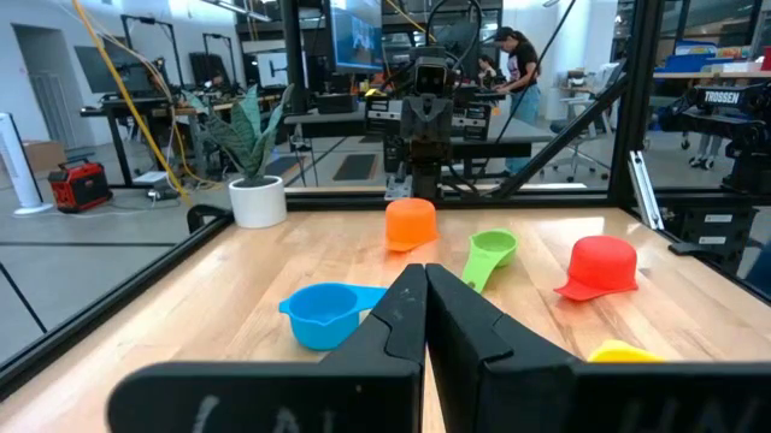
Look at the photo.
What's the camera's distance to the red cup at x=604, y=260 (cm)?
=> 45.2 centimeters.
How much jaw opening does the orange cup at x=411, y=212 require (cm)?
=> 7.8 centimeters.
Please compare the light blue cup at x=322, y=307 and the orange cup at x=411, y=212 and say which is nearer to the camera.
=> The light blue cup.
